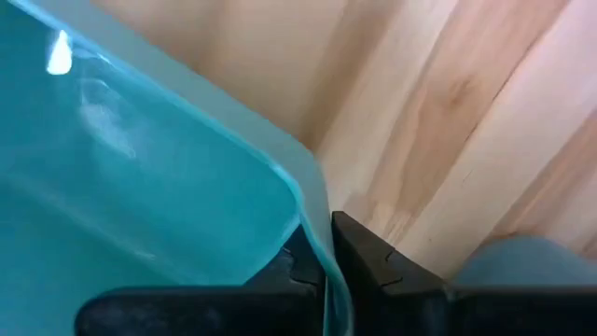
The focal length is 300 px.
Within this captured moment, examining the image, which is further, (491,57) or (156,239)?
(156,239)

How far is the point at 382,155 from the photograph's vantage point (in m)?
0.16

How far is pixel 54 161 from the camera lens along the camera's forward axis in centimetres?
16.8

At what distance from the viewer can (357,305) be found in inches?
2.83

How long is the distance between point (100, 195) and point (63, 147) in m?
0.03

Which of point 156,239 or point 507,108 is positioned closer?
point 507,108

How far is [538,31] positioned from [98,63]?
20.6 centimetres

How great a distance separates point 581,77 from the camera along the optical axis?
0.14 meters

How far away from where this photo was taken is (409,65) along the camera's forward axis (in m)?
0.14

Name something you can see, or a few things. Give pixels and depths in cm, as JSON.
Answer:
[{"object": "teal bin", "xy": [168, 187], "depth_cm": 17.0}]

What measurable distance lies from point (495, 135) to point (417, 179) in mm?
44

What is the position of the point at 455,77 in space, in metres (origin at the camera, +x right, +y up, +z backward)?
(0.074, 0.045, -0.143)

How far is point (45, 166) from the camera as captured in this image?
169mm

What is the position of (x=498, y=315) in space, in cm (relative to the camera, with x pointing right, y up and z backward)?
(2.3, -1.7, -3.6)

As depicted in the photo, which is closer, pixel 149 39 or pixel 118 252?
pixel 149 39

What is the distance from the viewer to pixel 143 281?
182 mm

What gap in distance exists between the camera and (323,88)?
0.15m

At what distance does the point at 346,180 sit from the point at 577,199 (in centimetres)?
12.9
